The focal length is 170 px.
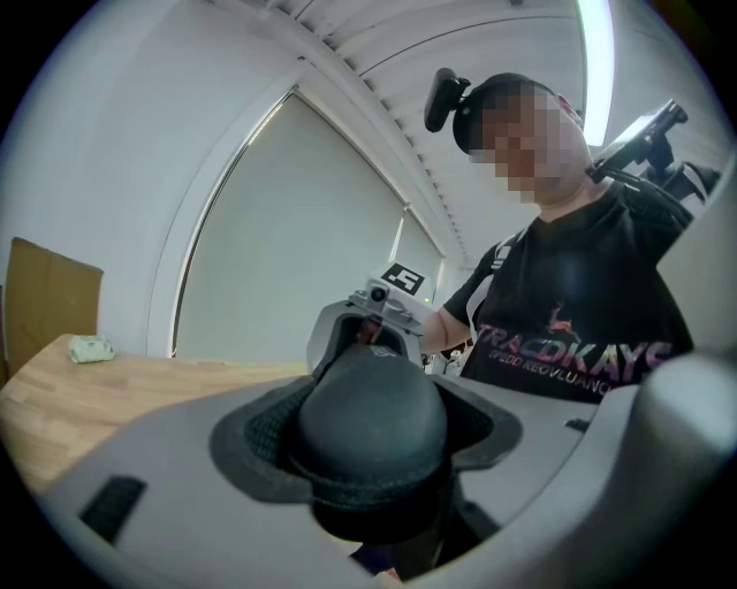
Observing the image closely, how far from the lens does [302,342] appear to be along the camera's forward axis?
3.985ft

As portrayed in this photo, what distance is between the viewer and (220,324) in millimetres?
789

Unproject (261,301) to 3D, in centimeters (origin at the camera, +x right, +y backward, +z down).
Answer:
(-65.4, -96.3, 5.7)

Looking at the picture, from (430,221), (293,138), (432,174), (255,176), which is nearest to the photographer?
(255,176)

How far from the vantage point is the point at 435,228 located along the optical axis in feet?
7.812

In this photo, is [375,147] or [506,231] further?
[506,231]

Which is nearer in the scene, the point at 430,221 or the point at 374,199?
the point at 374,199

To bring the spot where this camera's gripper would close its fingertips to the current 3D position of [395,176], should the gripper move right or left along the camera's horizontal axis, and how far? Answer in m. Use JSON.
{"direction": "right", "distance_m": 0.273}

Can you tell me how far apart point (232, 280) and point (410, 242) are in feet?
6.435

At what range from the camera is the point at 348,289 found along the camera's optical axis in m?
1.491

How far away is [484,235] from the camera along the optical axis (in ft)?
8.426

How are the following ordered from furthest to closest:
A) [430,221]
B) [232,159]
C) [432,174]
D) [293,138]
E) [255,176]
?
[430,221] → [432,174] → [293,138] → [255,176] → [232,159]

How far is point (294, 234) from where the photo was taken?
1.055 metres

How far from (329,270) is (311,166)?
0.790 meters

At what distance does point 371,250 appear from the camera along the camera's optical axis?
1.629m

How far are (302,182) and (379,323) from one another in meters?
1.224

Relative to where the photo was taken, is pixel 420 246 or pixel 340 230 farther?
pixel 420 246

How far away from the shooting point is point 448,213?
7.682 feet

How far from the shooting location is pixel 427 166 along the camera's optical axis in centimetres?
164.0

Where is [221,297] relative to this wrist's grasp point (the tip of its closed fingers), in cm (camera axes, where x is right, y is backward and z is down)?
(-81.4, -67.3, -2.8)

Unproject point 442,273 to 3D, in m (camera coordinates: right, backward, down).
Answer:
(1.401, -3.109, -0.371)

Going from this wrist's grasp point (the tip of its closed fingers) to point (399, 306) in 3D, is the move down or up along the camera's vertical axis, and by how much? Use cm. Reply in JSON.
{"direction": "up", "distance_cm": 3.6}

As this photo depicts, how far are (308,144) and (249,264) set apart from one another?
938 millimetres

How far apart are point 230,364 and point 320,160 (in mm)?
1412

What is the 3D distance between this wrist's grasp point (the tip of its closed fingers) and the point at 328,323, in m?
0.077

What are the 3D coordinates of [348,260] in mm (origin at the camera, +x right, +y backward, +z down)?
(-172, -1441, -274)

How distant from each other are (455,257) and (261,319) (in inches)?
130.20
